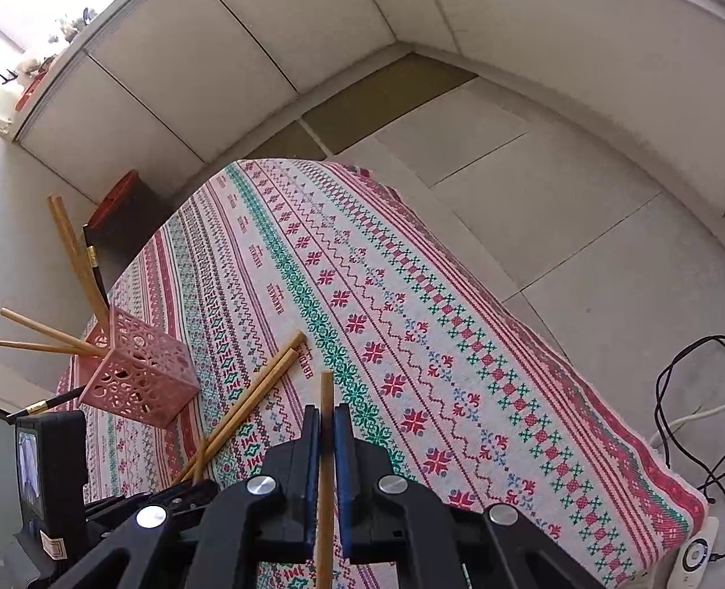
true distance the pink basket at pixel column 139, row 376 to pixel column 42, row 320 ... 66.2 centimeters
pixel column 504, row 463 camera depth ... 16.2 centimeters
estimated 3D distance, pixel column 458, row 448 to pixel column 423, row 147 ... 71.2 centimeters
